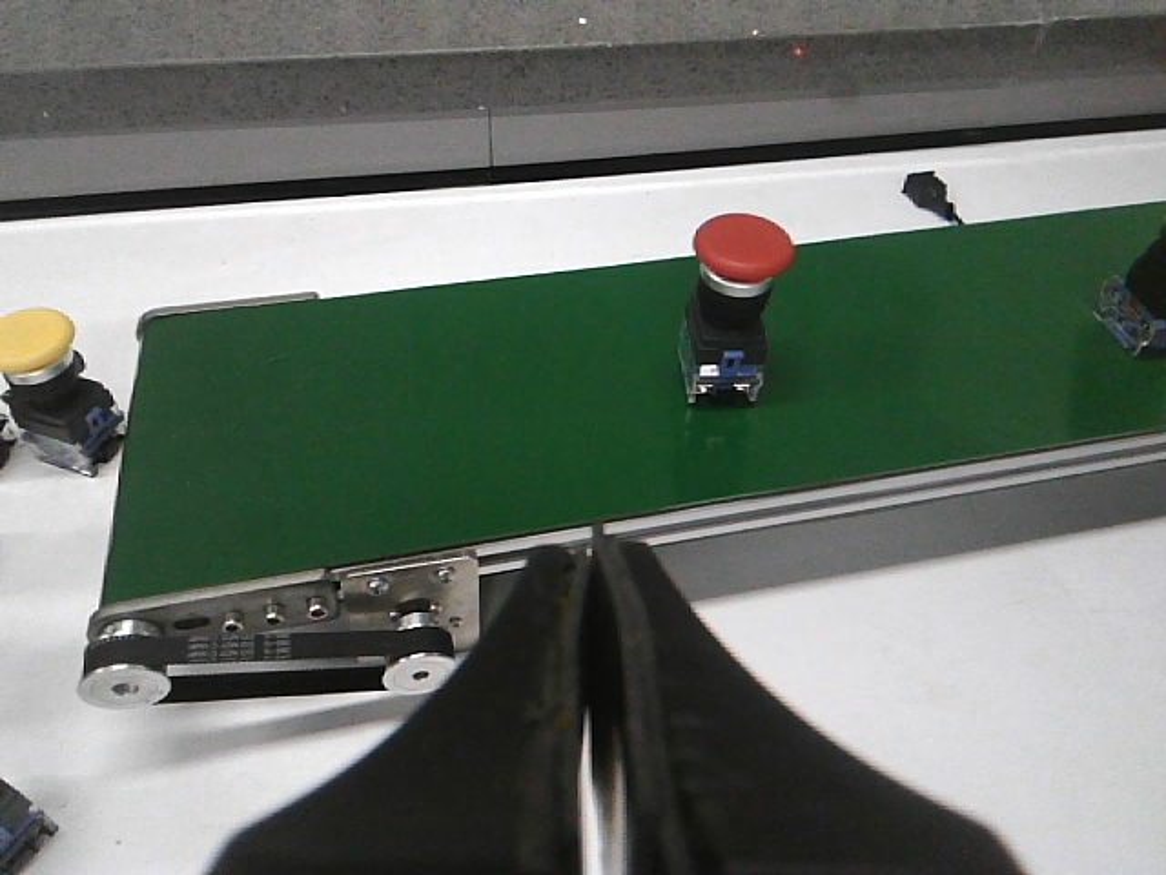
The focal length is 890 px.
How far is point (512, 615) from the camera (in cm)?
9.7
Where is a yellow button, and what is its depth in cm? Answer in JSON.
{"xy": [33, 336], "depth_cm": 38.5}
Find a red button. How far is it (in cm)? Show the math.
Pixel: (742, 247)
Edges: (695, 247), (793, 247)
Apparent size = 793 - 695 = 98 px
Real size ≈ 3.6 cm
Depth = focal length · real size / apparent size = 890 · 3.6 / 98 = 32.7 cm
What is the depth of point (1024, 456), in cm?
37.0
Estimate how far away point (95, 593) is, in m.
0.39
